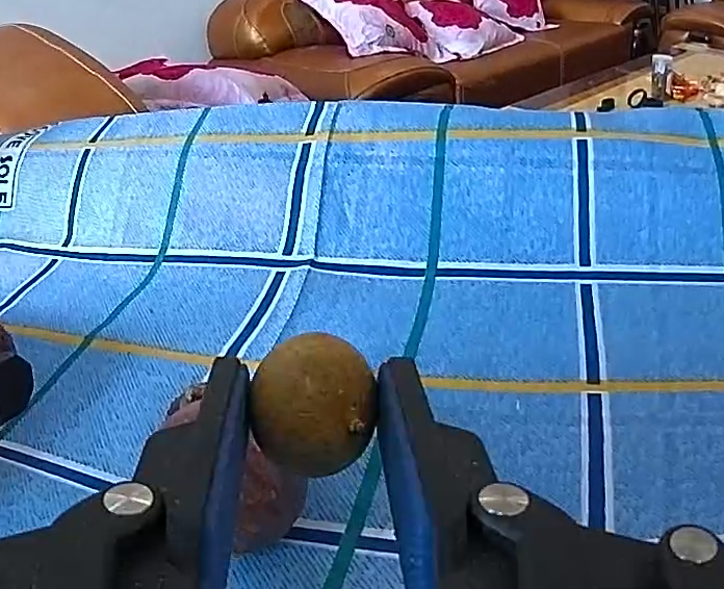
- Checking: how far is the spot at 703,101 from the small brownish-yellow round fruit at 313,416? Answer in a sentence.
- A string stretched from the spot at 703,101 to the small brownish-yellow round fruit at 313,416 would measure 1.704 m.
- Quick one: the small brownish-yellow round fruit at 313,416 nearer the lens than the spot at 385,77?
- Yes.
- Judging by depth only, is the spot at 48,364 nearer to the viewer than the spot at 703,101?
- Yes.
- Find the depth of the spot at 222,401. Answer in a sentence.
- The camera is separated from the spot at 222,401 by 0.104 m.
